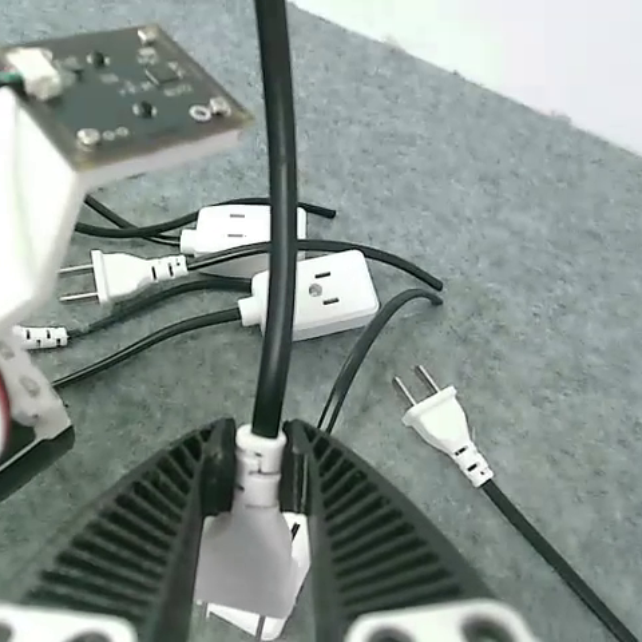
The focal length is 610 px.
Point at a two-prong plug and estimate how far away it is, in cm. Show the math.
Position in the image: (438, 417)
Opposite edges: (429, 443), (462, 406)
Size in pixels = sqrt((462 - 429)^2 + (443 - 406)^2) = 50 px
Actual size ≈ 2.0 cm
Depth = focal length * actual size / size in pixels = 610 * 2.0 / 50 = 24.4 cm
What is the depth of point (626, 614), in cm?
21.7
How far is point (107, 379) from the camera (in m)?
0.241
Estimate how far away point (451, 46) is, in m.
0.401
